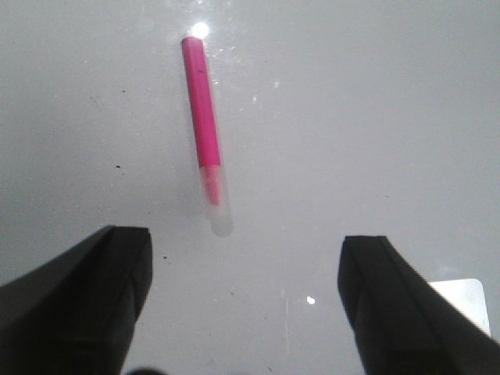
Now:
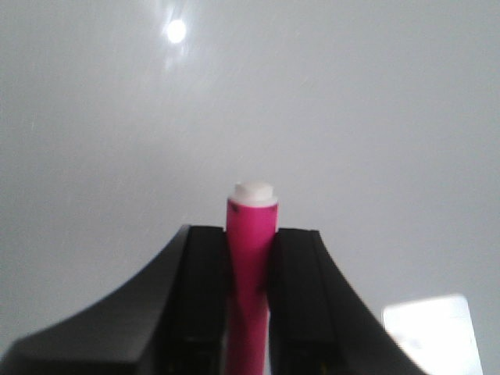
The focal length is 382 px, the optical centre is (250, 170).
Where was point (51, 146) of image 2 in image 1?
out of view
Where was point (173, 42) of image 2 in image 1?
out of view
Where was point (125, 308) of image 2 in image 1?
on the gripper
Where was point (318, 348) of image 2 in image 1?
on the gripper
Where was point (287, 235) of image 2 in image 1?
on the gripper
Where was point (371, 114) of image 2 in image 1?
out of view
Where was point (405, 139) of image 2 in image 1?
out of view
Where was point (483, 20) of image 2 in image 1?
out of view
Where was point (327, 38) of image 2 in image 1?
out of view
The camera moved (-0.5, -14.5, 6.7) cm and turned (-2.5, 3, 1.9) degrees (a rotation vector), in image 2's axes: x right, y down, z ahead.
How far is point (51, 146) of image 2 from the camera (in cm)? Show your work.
Match in image 1: out of view, so can't triangulate
Depth by eye ~ 22.1 cm
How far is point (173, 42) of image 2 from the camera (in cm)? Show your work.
Match in image 1: out of view, so can't triangulate
Depth by eye ~ 22.5 cm
